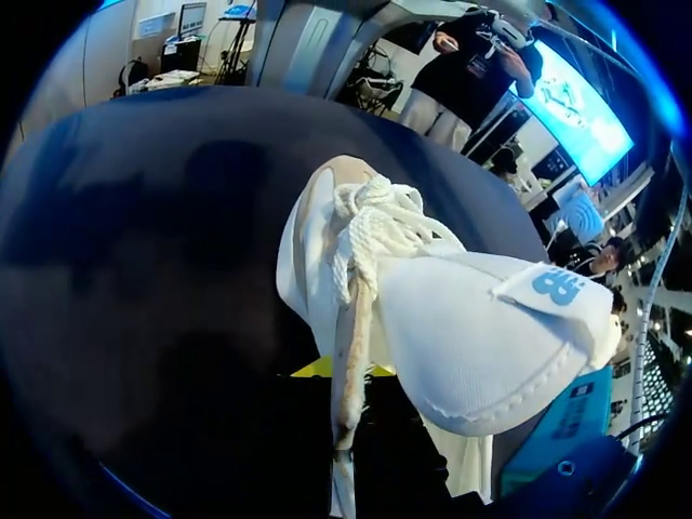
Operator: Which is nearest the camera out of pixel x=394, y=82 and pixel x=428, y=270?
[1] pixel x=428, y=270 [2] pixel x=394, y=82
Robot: [1]
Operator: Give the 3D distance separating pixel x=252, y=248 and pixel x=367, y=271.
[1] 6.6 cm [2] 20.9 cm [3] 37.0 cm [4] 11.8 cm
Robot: [4]
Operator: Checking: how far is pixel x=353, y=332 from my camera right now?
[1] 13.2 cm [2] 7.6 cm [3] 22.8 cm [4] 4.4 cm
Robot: [2]
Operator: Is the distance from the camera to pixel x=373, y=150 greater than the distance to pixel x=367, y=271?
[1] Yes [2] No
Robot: [1]
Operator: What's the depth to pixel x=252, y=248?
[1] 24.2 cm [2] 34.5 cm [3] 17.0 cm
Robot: [3]
